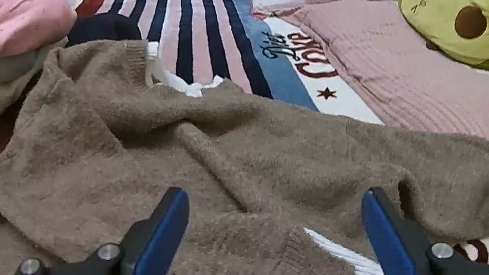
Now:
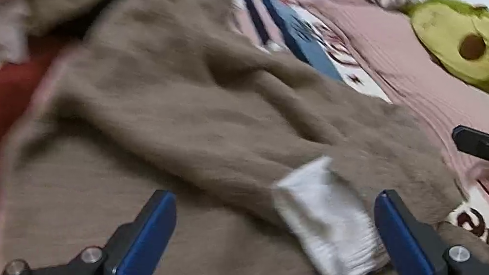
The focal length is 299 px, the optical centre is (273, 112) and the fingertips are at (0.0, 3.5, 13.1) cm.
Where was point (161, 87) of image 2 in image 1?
[71, 166]
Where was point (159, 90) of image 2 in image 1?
[68, 170]
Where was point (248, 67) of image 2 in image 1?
[163, 124]
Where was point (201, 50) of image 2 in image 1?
[108, 119]
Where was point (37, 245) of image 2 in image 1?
out of view
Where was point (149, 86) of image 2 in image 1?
[61, 167]
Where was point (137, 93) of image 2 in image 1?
[49, 177]
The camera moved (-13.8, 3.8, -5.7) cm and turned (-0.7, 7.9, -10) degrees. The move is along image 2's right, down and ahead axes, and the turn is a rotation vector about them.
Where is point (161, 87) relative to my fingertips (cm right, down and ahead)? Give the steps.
Same point in image 1: (71, 166)
Lens distortion: too large to triangulate
Estimated depth ≈ 28.1 cm
Right of the camera ≈ -11.1 cm
Down from the camera ≈ -2.5 cm
Offset = (right, down, depth) − fingertips = (-11.1, -2.5, 28.1) − (0.0, 3.5, 13.1) = (-11.1, -6.0, 15.0) cm
Between the fingers? no
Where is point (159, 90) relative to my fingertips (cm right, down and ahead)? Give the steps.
Same point in image 1: (68, 170)
Lens distortion: too large to triangulate
Estimated depth ≈ 27.7 cm
Right of the camera ≈ -11.2 cm
Down from the camera ≈ -2.1 cm
Offset = (right, down, depth) − fingertips = (-11.2, -2.1, 27.7) − (0.0, 3.5, 13.1) = (-11.2, -5.6, 14.6) cm
Between the fingers? no
